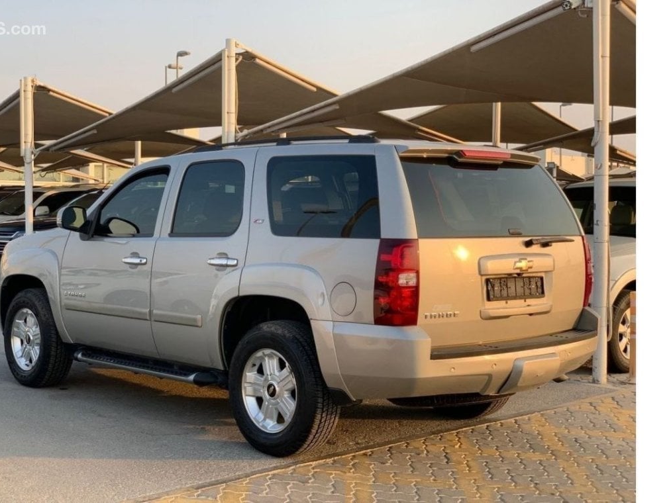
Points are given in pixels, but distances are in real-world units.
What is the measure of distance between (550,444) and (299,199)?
2202 millimetres

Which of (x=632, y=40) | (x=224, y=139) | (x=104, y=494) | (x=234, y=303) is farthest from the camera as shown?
(x=224, y=139)

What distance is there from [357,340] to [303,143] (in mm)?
1394

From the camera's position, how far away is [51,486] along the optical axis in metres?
4.97

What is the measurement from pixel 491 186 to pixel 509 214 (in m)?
0.19

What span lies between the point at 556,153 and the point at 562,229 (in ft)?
122

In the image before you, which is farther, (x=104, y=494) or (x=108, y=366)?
(x=108, y=366)

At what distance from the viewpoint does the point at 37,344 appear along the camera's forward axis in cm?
745

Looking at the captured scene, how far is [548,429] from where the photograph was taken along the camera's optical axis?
645 cm

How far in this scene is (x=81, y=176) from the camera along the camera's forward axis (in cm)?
4147

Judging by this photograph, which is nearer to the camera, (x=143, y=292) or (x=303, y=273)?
(x=303, y=273)

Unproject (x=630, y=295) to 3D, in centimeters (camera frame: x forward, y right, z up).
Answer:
(860, 260, -39)

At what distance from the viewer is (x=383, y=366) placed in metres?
5.04

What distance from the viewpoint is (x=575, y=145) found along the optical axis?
22575 mm

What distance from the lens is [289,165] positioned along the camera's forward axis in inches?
229

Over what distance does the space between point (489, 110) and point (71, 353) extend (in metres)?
13.5

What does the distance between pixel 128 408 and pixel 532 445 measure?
9.41ft

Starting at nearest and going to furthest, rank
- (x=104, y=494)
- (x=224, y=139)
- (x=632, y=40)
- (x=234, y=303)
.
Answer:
(x=104, y=494) → (x=234, y=303) → (x=632, y=40) → (x=224, y=139)

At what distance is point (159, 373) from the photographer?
248 inches

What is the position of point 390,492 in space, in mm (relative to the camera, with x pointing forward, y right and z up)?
(4955, 282, -1240)

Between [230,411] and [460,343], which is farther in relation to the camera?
[230,411]

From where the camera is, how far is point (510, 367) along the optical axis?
209 inches

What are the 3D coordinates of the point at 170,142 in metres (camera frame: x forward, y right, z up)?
(22.17, -3.82, 2.53)
